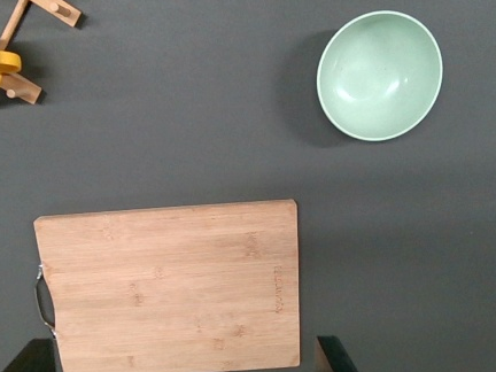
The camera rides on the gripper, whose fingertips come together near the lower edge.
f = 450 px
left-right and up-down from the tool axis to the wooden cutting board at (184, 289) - Left 30 millimetres, then down 94 millimetres.
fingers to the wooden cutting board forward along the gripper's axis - 411 millimetres.
